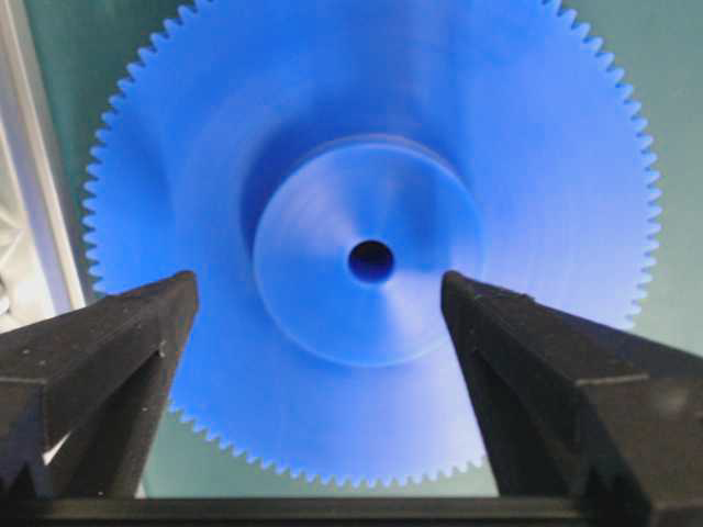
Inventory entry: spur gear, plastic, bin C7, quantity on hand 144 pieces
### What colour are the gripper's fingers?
Black or very dark grey

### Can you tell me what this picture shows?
A large blue toothed gear with a raised round centre lies on a dark green surface, with two dark gripper fingers reaching in from the lower edge.

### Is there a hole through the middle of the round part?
Yes, there is a round hole at its centre.

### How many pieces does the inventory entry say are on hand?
The entry lists 144 pieces on hand.

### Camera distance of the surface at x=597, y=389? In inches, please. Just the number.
3.7

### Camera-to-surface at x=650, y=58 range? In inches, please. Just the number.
7.4

